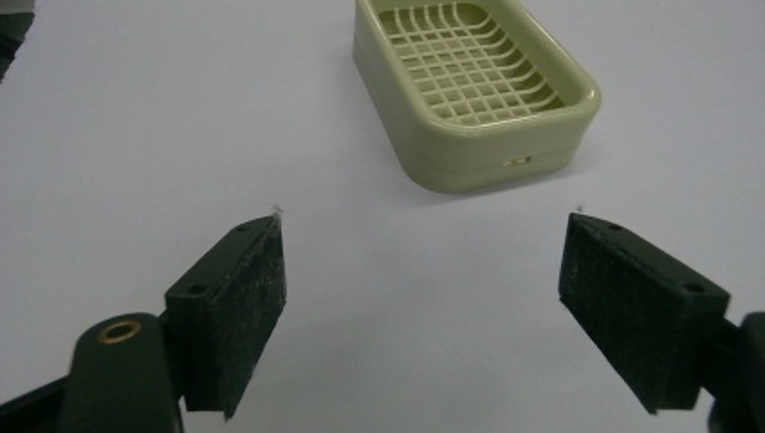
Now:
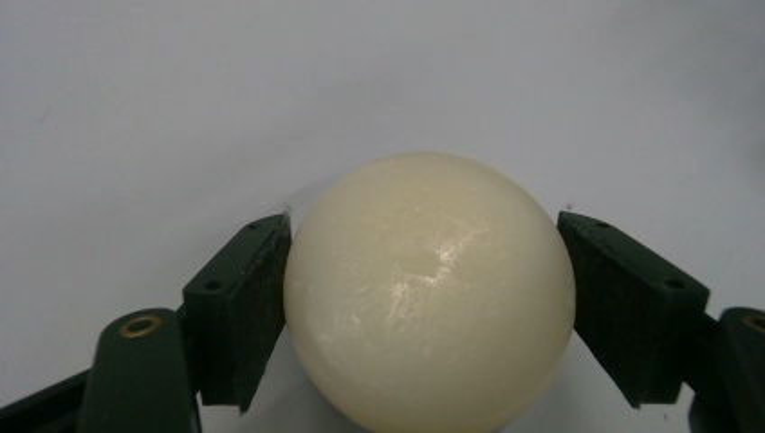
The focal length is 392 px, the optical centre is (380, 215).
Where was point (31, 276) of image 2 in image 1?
[686, 87]
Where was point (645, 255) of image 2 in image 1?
on the gripper
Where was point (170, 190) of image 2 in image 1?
[746, 74]
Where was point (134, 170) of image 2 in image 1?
[718, 61]
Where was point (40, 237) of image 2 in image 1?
[681, 74]
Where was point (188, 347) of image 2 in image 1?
on the gripper
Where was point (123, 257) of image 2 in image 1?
[734, 93]
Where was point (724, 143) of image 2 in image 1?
out of view
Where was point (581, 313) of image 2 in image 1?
on the gripper
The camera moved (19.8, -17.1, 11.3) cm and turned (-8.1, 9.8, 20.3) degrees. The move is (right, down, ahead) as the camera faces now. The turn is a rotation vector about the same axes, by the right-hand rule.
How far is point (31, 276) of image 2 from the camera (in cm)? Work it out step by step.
Same point in image 1: (686, 87)
Lens distortion: small
With the camera's turn undone = (686, 87) rotated by (8.1, -9.8, -20.3) degrees = (540, -47)
Disparity in x = 540 - 31 = 509 px
Pixels from centre = 540 - 380 = 160 px
Depth = (focal length * move right - pixels from centre * move ahead) / disparity = (392 * 19.8 - 160 * 11.3) / 509 = (7761.6 - 1808) / 509 = 5953.6 / 509 = 11.7 cm
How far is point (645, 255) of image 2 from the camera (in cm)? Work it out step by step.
Same point in image 1: it moves with the camera, so can't triangulate
Depth ≈ 7.5 cm
